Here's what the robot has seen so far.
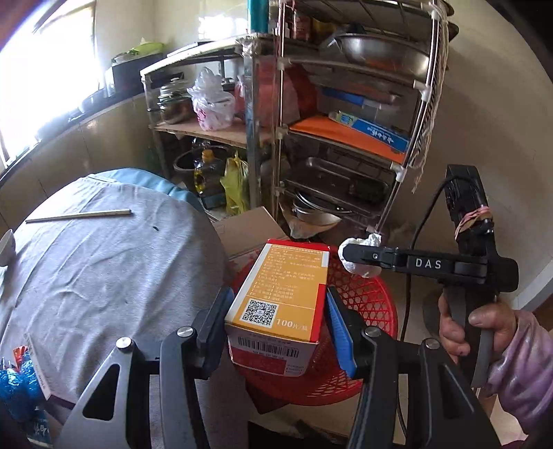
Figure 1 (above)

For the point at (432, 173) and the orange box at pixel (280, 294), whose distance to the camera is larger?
the point at (432, 173)
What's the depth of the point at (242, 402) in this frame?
roughly 16.6 cm
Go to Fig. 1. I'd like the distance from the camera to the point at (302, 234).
roughly 69.1 cm
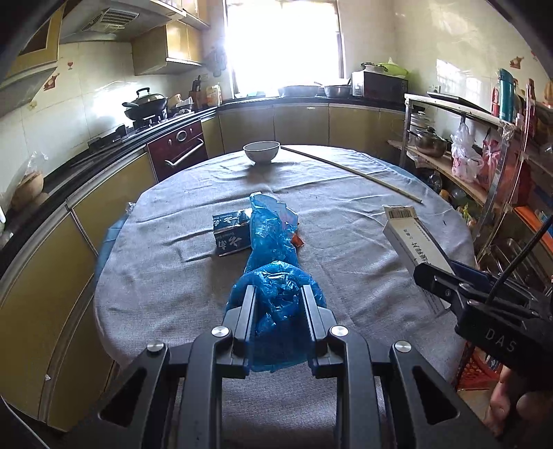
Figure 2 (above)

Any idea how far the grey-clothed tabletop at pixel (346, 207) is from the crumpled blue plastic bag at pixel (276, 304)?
roughly 35.6 cm
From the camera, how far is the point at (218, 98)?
roughly 167.6 cm
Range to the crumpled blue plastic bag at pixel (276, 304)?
roughly 11.1 cm
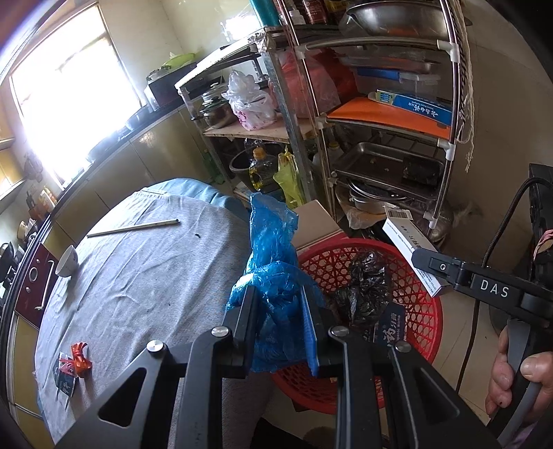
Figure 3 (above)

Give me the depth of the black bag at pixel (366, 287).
roughly 27.5 cm
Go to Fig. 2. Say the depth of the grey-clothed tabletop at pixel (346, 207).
roughly 42.1 cm
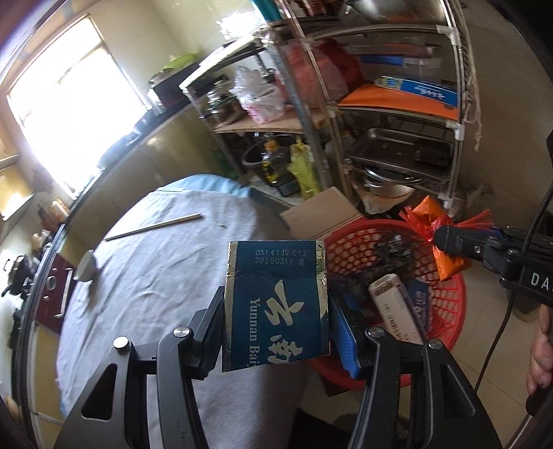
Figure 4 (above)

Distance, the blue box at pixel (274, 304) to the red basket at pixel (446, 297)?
roughly 27.4 cm
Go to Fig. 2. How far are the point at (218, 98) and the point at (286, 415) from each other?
roughly 222.5 cm
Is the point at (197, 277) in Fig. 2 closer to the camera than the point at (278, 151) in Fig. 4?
yes
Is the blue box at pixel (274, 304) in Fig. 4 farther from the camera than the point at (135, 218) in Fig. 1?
no
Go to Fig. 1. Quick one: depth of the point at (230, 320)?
roughly 9.1 cm
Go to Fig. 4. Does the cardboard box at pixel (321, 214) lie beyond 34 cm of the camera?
yes
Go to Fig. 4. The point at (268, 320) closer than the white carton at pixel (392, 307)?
yes
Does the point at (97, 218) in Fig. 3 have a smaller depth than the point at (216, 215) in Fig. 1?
no
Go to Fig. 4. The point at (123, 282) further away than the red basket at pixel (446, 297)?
yes
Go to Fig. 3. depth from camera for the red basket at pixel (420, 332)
roughly 22.0 cm
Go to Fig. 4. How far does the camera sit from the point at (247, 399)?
roughly 16.8 cm
